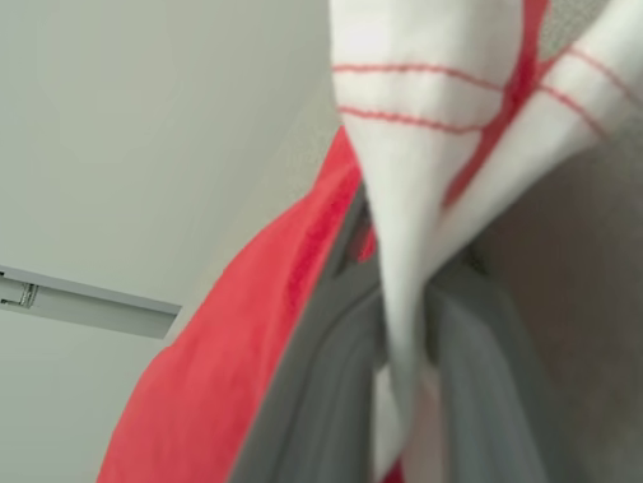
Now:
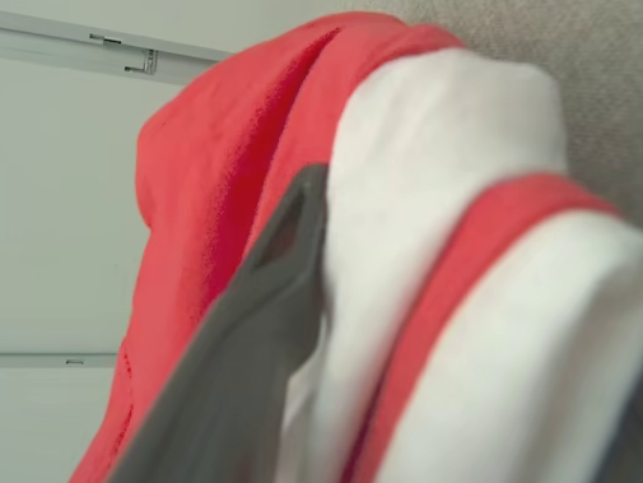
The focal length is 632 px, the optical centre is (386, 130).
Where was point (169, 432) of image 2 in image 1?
on the gripper
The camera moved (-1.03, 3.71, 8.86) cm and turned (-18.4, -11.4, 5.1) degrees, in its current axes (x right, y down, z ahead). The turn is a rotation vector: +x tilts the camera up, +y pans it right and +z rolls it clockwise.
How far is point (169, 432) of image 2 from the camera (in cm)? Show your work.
Match in image 1: it moves with the camera, so can't triangulate
Estimated depth ≈ 6.4 cm
